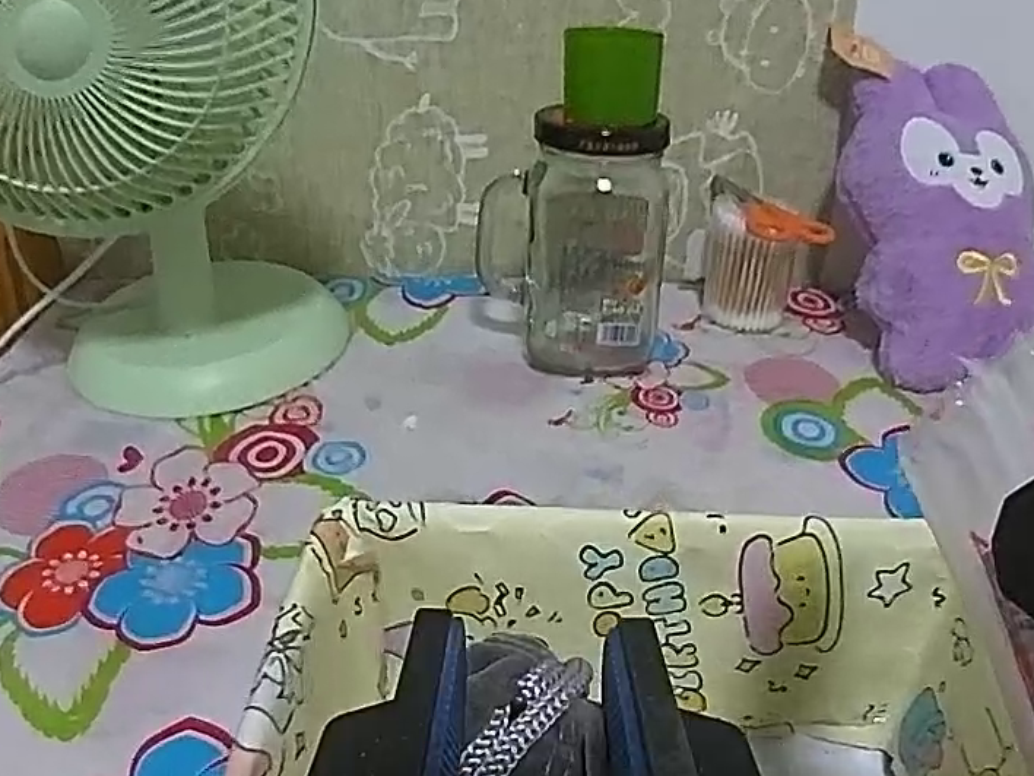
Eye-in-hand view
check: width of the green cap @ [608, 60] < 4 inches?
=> Yes.
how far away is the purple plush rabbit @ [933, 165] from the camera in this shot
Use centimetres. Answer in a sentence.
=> The camera is separated from the purple plush rabbit @ [933, 165] by 48.8 centimetres.
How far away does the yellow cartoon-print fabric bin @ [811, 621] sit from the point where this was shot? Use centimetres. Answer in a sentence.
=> From the viewpoint of this photo, the yellow cartoon-print fabric bin @ [811, 621] is 24.4 centimetres away.
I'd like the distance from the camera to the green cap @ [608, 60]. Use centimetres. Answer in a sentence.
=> From the lens, the green cap @ [608, 60] is about 42.3 centimetres away.
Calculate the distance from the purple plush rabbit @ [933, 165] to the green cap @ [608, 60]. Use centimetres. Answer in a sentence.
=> From the purple plush rabbit @ [933, 165] to the green cap @ [608, 60] it is 21.7 centimetres.
